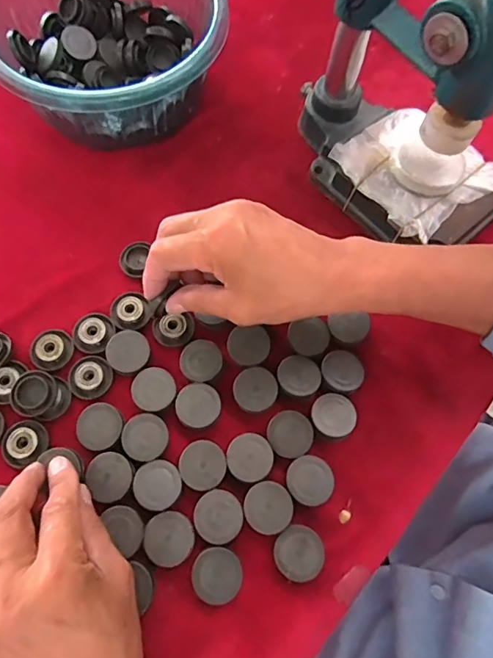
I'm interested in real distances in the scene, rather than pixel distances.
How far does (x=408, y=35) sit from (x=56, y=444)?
0.387m

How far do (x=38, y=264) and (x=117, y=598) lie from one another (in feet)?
0.876

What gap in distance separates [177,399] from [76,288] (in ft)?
0.433

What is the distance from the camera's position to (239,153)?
441 millimetres

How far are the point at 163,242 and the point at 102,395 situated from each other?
136 millimetres

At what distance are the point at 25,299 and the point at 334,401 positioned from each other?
0.866ft

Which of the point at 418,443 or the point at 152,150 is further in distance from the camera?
the point at 152,150

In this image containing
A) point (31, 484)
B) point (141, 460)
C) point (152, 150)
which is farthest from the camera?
point (152, 150)

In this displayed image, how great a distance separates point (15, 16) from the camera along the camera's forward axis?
0.419 metres

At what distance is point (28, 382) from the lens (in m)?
0.347

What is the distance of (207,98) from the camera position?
455mm

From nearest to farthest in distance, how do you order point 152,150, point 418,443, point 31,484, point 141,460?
point 31,484 → point 141,460 → point 418,443 → point 152,150

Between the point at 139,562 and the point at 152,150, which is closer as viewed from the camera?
the point at 139,562

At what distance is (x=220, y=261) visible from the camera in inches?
10.83

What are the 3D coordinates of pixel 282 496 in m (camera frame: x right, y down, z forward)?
(0.024, 0.114, 0.324)

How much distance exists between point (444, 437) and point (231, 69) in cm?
40.4

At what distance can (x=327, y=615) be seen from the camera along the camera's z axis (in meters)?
0.318

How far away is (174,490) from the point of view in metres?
0.326

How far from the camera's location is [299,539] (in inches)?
12.52

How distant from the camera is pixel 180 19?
449 mm

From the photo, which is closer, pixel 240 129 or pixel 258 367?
pixel 258 367

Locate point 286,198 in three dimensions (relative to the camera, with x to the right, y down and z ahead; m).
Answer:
(0.037, -0.123, 0.433)

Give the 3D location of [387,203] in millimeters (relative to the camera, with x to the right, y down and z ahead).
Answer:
(118, -105, 387)
